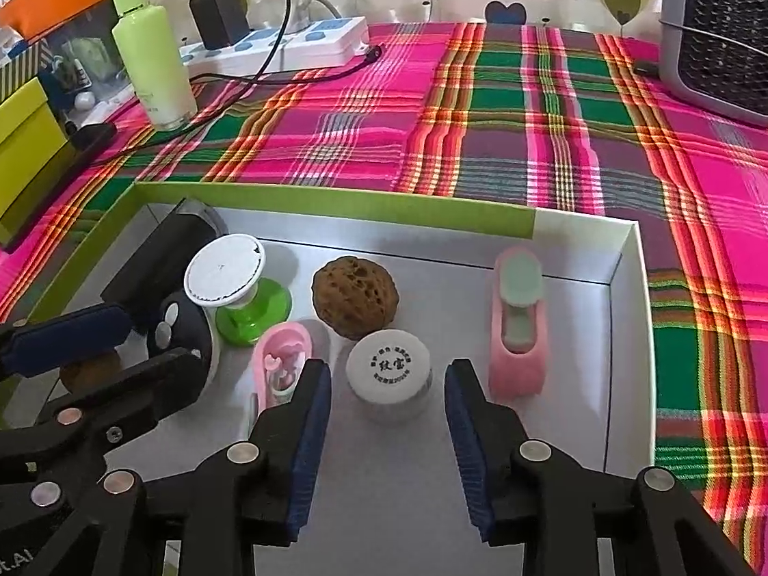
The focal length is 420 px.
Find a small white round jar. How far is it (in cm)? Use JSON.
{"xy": [390, 373], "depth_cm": 12.5}
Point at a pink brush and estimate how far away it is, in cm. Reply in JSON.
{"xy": [517, 332], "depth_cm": 12.6}
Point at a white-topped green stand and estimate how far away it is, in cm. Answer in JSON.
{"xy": [233, 287], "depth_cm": 13.9}
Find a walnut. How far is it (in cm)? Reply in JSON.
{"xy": [356, 297], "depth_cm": 14.1}
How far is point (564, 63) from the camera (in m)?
0.296
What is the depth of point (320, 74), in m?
0.334
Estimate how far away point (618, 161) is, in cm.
20.5
